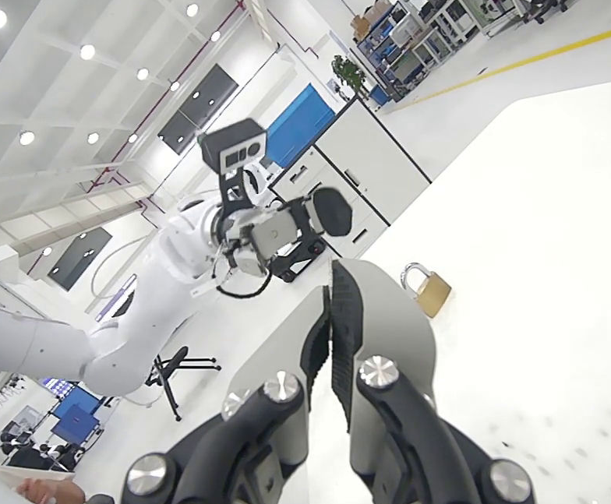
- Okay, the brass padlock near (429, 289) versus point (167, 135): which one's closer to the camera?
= brass padlock near (429, 289)
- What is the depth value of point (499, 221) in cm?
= 44.3
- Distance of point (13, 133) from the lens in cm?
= 420.5
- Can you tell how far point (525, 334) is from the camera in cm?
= 29.2
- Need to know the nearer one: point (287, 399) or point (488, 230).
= point (287, 399)
